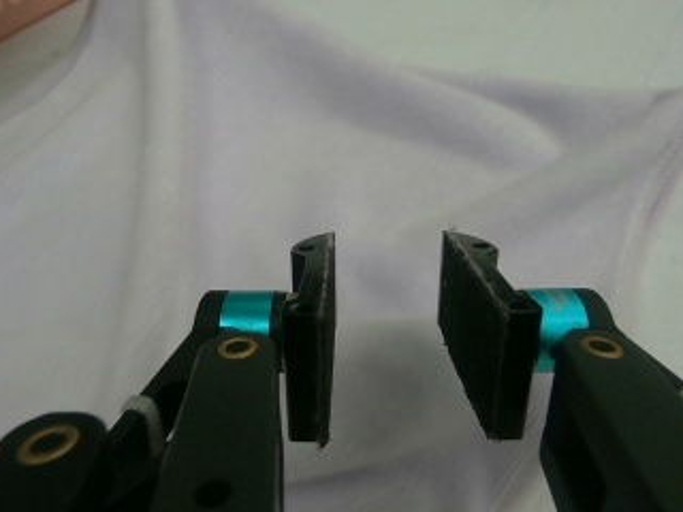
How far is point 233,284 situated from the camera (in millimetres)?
182

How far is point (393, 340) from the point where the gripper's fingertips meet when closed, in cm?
5.2

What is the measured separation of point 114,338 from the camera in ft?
0.57

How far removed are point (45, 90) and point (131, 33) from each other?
0.08 meters

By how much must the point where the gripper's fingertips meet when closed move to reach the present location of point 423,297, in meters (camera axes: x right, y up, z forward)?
(0.021, -0.009, 0.055)

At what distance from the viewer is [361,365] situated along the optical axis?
15.4 centimetres

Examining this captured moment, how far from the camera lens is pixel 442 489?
128 millimetres

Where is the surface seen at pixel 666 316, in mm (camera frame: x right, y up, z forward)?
(106, -20, 150)

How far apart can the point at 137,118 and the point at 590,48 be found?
0.836 ft

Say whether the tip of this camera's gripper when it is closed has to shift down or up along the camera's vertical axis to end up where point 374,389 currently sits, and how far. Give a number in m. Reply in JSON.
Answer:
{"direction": "down", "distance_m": 0.036}

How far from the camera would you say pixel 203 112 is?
26.2 cm

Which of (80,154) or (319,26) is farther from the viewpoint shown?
(319,26)

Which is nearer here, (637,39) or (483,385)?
(483,385)

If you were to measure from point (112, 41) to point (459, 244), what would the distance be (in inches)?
13.56

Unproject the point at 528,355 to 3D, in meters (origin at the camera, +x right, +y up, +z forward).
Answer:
(0.030, -0.016, 0.074)

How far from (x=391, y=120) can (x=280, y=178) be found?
0.211ft

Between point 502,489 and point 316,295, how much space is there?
3.44 inches

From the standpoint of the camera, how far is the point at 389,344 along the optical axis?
0.16 metres

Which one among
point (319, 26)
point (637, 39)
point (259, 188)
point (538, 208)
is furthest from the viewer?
point (319, 26)

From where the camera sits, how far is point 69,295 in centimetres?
19.1

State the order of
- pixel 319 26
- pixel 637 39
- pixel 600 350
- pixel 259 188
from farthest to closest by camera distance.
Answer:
pixel 319 26 → pixel 637 39 → pixel 259 188 → pixel 600 350

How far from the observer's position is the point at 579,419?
0.06 m

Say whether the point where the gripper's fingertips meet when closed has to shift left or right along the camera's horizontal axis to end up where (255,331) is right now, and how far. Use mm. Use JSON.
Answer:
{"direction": "left", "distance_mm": 23}

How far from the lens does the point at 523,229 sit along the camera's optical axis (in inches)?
7.08

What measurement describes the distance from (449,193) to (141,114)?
187 millimetres

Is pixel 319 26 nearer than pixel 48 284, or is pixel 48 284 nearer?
pixel 48 284

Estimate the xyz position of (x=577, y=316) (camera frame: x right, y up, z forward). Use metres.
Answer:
(0.039, -0.010, 0.077)
